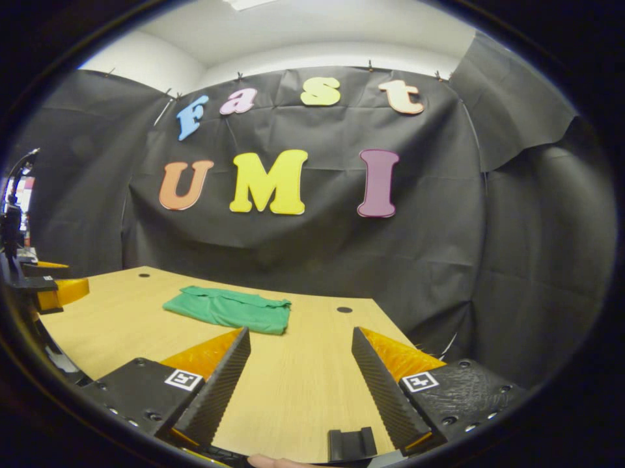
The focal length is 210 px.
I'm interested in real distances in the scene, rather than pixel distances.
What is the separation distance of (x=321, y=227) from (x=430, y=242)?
433 millimetres

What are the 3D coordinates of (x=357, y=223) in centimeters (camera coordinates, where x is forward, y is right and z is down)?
(79.2, 17.3, -4.5)

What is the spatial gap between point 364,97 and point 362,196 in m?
0.601

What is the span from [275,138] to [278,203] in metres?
0.353

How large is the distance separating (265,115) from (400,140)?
64.4 cm

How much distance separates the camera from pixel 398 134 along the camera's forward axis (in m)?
0.741

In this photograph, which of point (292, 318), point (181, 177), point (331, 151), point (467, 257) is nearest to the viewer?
point (292, 318)

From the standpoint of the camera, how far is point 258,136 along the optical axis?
84.3cm

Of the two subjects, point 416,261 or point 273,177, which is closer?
point 416,261

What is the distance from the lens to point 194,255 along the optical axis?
0.864 metres

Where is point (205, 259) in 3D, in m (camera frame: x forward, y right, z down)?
(0.862, -0.493, 0.132)

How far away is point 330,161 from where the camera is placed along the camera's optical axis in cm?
80.0

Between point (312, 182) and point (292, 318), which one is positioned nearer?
point (292, 318)

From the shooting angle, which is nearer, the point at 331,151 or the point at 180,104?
the point at 331,151

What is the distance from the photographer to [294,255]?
83.3 centimetres

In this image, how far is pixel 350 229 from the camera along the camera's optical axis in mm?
798

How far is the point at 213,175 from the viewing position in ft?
2.877

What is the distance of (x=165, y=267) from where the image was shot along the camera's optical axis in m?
0.875

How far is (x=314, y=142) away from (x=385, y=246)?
57.3 cm

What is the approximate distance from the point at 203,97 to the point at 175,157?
52.3 cm

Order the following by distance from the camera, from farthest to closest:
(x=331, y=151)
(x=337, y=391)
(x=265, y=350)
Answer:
(x=331, y=151) → (x=265, y=350) → (x=337, y=391)

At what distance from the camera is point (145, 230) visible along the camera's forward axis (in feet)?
2.881

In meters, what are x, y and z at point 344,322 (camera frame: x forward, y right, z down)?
(0.560, 0.098, 0.298)
